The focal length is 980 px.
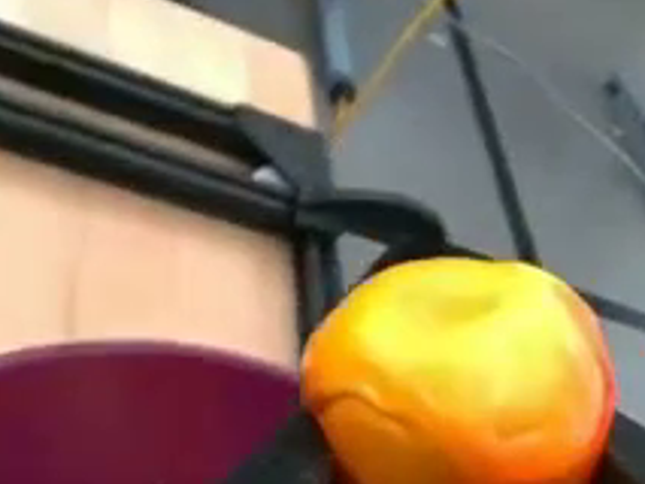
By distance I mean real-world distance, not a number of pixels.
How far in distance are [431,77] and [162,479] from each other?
2.500 metres

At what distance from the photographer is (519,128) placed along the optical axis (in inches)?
105.25

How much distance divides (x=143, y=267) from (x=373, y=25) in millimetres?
2184

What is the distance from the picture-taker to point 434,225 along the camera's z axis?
1.825 ft

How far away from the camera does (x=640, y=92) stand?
3257mm

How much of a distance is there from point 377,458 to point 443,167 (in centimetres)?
227.4

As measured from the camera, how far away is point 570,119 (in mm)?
2872

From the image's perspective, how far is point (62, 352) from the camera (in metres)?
0.144

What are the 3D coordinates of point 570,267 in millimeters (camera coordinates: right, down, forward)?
(605, 64, 2346)

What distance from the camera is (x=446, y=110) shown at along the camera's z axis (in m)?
2.529

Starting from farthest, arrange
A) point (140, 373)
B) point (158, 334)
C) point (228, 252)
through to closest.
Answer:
point (228, 252) > point (158, 334) > point (140, 373)

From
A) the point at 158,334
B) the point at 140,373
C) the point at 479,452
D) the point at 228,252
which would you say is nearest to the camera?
the point at 479,452

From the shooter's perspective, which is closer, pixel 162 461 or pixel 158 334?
pixel 162 461

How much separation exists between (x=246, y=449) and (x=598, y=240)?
243.5 cm

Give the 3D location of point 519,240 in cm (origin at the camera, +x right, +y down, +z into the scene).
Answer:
(46.9, -0.2, 229.8)

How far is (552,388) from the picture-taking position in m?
0.086

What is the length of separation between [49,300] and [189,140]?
0.144 m

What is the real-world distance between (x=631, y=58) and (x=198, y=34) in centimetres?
308.1

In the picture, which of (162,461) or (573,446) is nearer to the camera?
(573,446)

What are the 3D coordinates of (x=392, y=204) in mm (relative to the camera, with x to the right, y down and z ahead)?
(39, -21, 542)

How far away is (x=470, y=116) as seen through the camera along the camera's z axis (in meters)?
2.573

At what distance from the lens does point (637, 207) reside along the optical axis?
2.732 metres

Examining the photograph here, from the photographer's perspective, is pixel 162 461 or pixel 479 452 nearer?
pixel 479 452
